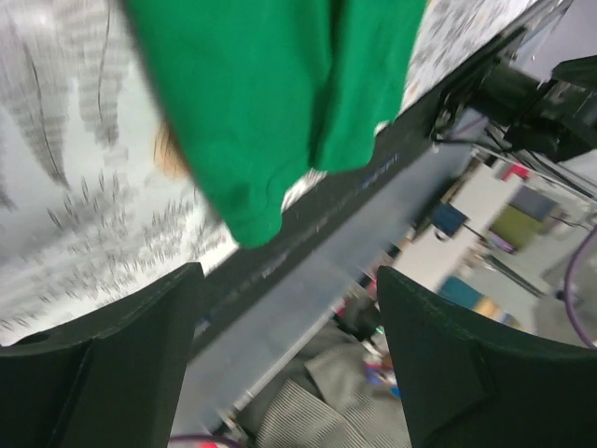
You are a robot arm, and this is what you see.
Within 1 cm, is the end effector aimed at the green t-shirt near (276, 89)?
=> Nope
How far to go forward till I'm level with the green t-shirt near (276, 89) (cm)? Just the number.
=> 8.4
